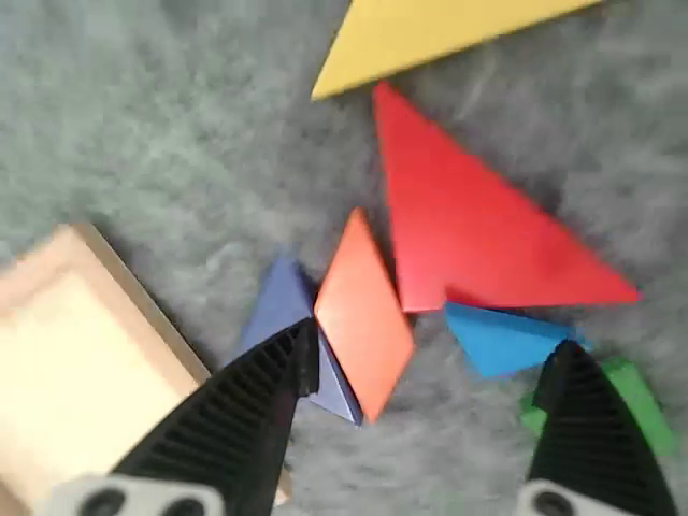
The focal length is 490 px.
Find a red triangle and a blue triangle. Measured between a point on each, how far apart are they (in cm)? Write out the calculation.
Red triangle: pixel (474, 242), depth ≈ 14.8 cm
Blue triangle: pixel (502, 343), depth ≈ 15.0 cm
Offset in the image plane ≈ 3.2 cm
Depth offset = 15.0 − 14.8 = 0.2 cm
Straight-line distance = √(offset in the image plane² + depth offset²) = √(3.2² + 0.2²) = 3.2 cm
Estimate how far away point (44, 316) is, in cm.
18.5
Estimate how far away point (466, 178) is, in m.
0.142
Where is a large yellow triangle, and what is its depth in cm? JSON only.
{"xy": [388, 37], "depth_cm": 13.2}
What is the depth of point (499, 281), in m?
0.150
